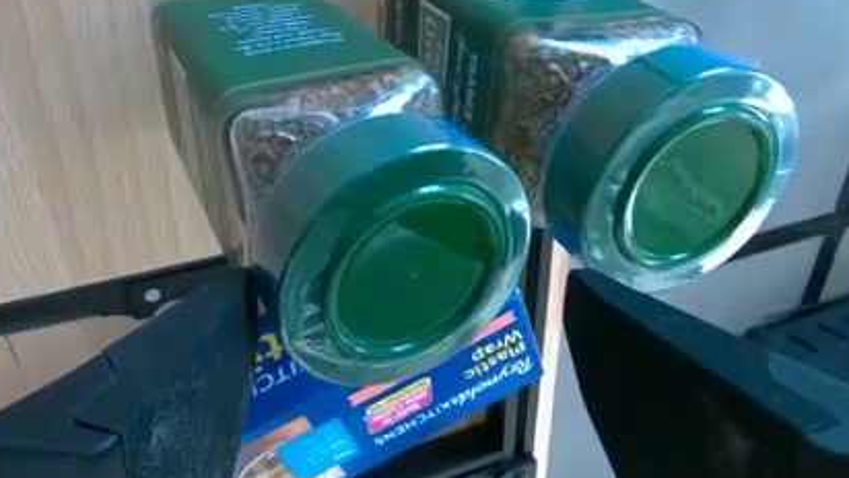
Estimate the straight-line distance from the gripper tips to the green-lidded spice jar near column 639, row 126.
0.044 m.

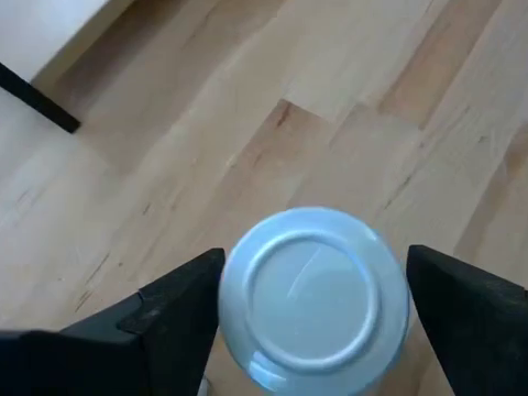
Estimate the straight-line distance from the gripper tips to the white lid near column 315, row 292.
0.025 m.

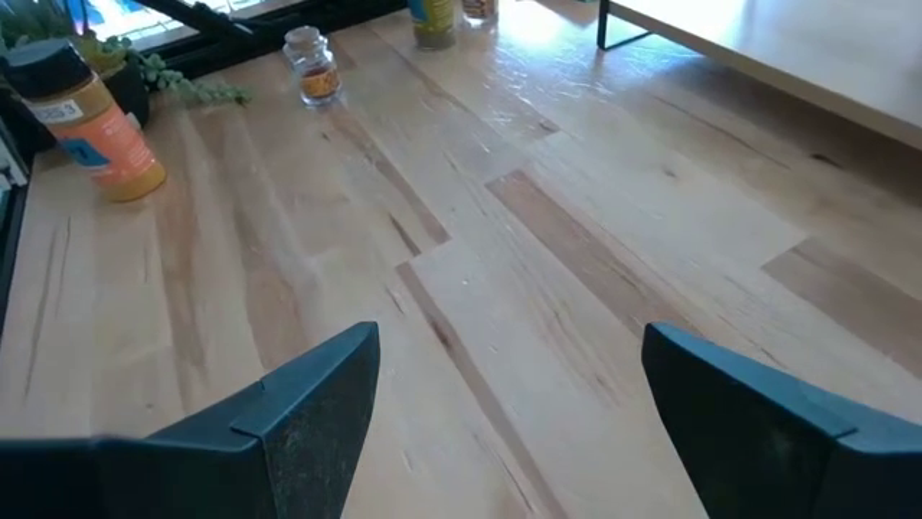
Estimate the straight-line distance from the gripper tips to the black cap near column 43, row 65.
0.377 m.

